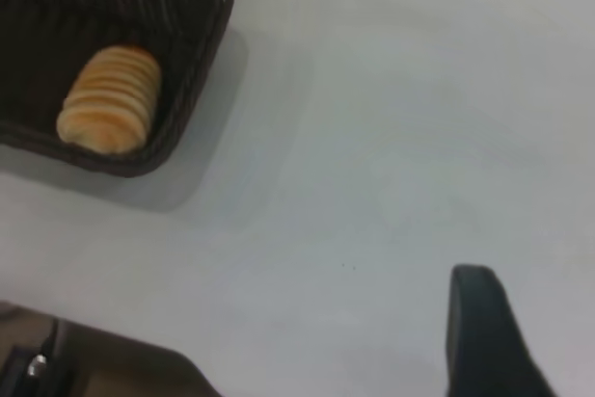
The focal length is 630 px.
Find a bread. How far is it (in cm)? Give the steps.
Location: (109, 98)
Edges: (72, 85), (154, 112)
Size in pixels = sqrt((154 - 72)^2 + (112 - 85)^2) = 86 px
Real size: about 6.7 cm
Depth = focal length * real size / size in pixels = 630 * 6.7 / 86 = 49.1 cm
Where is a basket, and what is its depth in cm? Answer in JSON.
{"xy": [136, 3], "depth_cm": 59.2}
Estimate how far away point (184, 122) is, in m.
0.497
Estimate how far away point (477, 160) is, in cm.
58.6
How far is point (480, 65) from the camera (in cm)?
62.6
